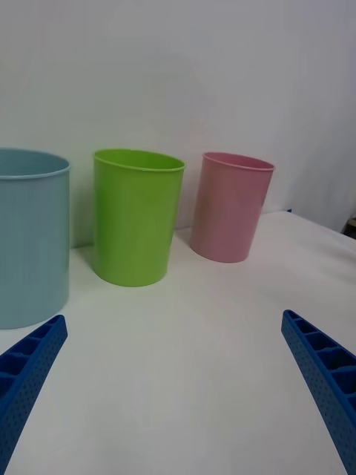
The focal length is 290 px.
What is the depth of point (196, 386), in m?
0.353
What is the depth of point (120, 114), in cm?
54.9
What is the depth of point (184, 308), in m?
0.483
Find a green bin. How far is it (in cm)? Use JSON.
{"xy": [136, 205], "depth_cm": 44.7}
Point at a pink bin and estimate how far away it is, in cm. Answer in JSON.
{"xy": [230, 198], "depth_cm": 58.1}
